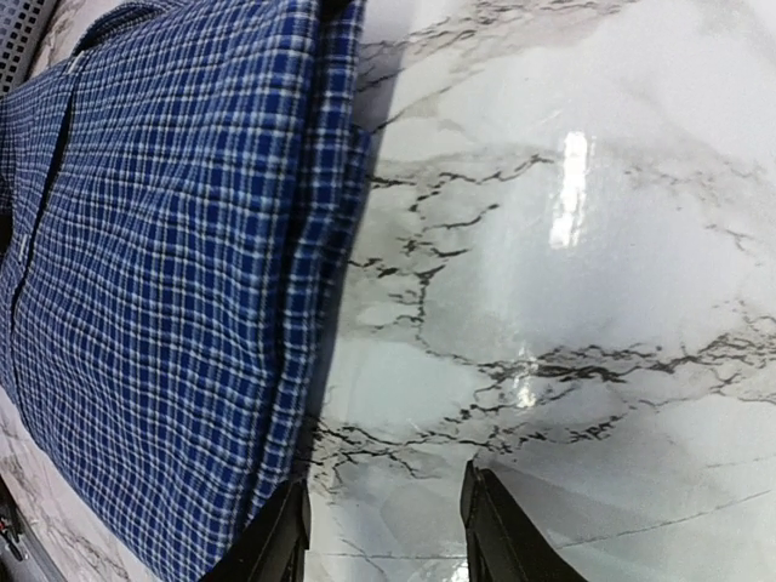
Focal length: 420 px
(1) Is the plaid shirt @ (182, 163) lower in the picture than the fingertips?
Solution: No.
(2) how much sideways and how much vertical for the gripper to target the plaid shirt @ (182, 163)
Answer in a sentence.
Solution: The sideways and vertical offset from the gripper's axis to the plaid shirt is 6.2 cm to the left and 7.1 cm up.
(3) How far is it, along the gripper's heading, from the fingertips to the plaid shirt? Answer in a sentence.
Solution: Depth-wise, along the approach, the plaid shirt lies in front of the fingers by 6.2 cm.
